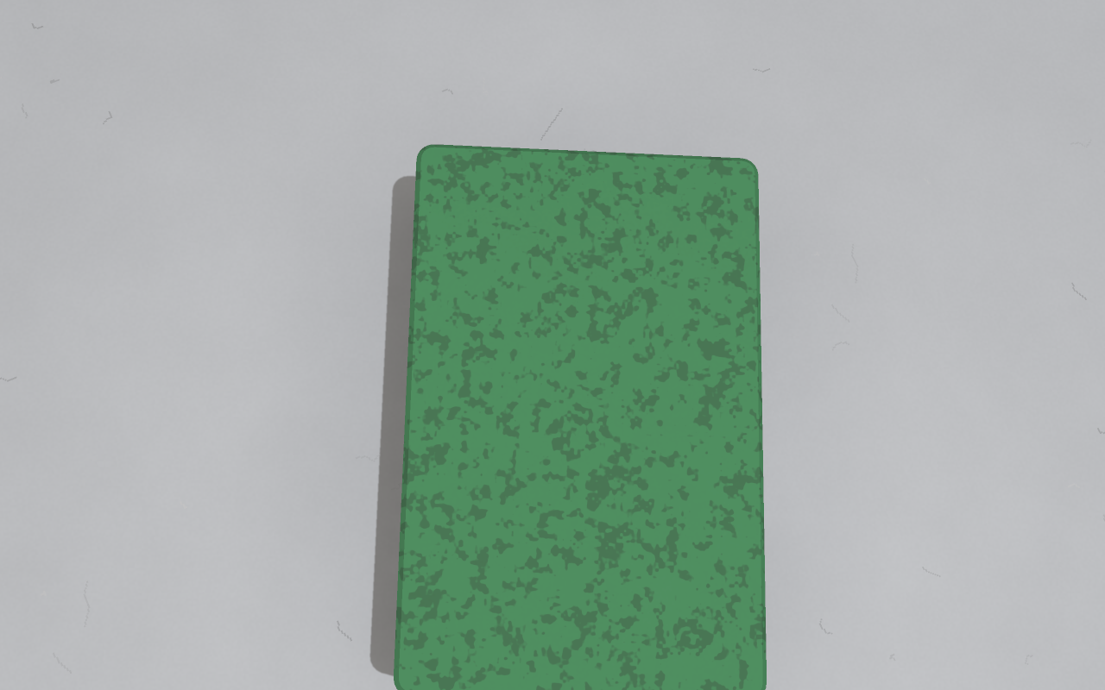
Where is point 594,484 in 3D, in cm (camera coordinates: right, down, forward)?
(0.8, 2.7, 22.3)

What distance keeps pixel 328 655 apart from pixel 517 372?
2.89 inches

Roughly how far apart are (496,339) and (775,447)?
0.236ft

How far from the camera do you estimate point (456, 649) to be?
21.5 cm

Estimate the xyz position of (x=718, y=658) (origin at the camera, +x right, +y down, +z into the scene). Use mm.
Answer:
(31, 59, 218)

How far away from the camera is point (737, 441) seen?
226 millimetres

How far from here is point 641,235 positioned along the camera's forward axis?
0.233m

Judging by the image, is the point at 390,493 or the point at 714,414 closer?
the point at 714,414

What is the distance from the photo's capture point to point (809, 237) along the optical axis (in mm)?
268

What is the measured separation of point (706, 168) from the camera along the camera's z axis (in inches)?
9.32

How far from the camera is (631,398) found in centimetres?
22.6

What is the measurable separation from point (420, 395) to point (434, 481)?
0.055 feet

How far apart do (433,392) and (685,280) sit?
2.15 inches

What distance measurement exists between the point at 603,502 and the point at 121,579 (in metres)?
0.103

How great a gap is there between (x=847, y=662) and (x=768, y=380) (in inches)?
2.49

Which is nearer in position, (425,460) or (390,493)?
(425,460)

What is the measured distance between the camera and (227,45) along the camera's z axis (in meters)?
0.267

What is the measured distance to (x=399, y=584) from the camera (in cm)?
21.7

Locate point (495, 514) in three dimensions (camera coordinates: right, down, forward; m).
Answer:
(-0.011, 0.032, 0.220)

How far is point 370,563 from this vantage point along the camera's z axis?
0.809 ft
